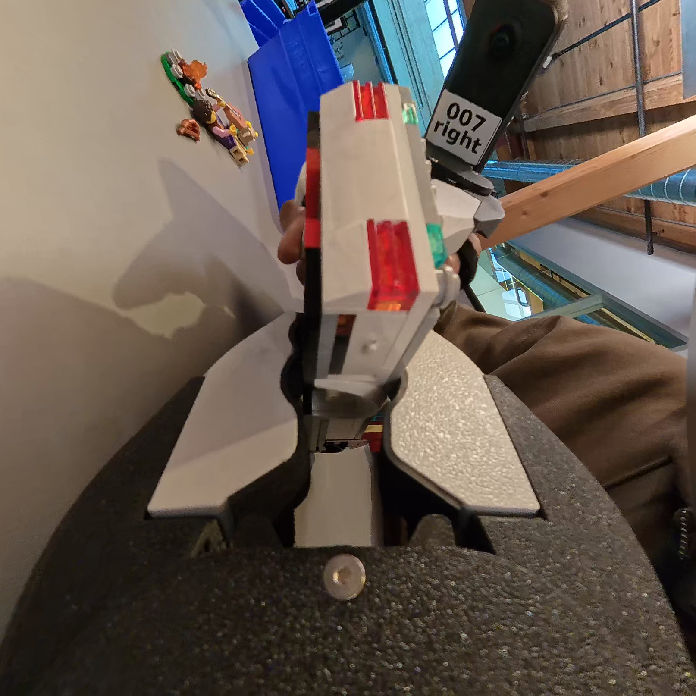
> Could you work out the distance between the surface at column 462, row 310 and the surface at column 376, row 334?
398 mm
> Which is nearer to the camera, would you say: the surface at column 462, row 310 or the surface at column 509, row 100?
The surface at column 509, row 100
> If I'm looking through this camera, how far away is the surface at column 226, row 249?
214 mm
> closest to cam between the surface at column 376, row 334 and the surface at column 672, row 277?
The surface at column 376, row 334
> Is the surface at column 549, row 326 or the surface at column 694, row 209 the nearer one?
The surface at column 549, row 326
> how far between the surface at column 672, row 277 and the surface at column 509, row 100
3662 mm
